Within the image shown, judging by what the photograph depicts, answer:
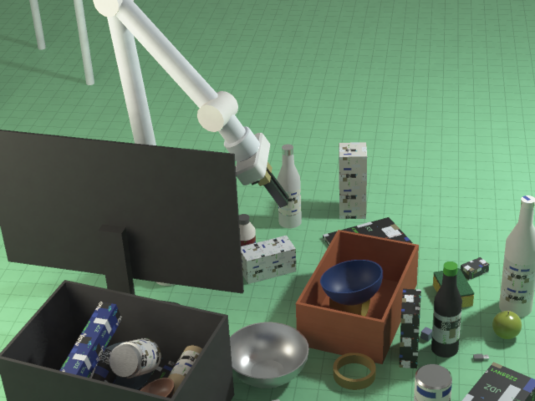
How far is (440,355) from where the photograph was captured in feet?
7.360

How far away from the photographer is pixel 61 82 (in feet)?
11.429

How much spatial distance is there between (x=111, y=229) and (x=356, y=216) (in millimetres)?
757

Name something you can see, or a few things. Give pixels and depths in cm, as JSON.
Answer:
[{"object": "monitor", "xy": [121, 210], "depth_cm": 220.5}, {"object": "box", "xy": [268, 259], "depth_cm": 247.6}]

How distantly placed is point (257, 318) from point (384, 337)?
1.092 feet

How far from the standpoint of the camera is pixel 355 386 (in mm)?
2163

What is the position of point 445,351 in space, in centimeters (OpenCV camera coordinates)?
(39.2, 33.2, 223.2)

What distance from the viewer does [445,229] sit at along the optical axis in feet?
8.712

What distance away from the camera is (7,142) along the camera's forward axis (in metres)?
2.186

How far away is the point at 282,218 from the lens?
268.1 cm

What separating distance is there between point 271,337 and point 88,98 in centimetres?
141.4

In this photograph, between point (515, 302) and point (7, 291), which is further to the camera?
point (7, 291)

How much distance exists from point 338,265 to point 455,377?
36.6cm

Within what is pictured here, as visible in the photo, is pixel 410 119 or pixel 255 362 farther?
pixel 410 119

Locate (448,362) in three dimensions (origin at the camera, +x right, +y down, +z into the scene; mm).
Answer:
(397, 357, 2228)

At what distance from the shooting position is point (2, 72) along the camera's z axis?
357.0 cm

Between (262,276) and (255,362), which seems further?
(262,276)

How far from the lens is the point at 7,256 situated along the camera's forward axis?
237.0 centimetres
